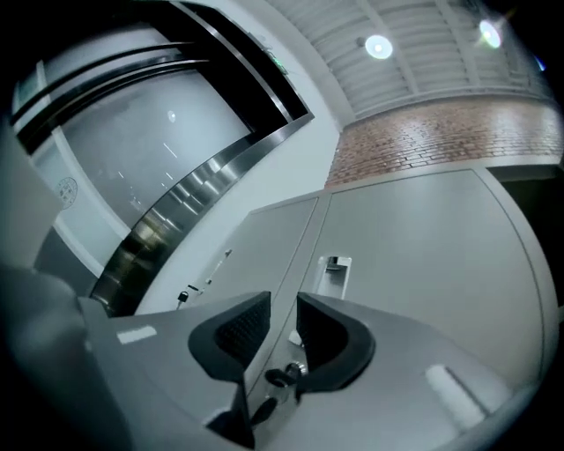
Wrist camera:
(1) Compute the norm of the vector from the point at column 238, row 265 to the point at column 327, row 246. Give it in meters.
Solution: 0.192m
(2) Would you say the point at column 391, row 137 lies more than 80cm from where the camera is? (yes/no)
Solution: Yes
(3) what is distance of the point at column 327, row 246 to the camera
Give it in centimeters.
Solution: 17.8cm
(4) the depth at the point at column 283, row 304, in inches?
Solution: 5.9in
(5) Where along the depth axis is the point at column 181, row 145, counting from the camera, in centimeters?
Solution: 52.6cm
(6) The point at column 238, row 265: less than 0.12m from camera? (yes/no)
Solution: No
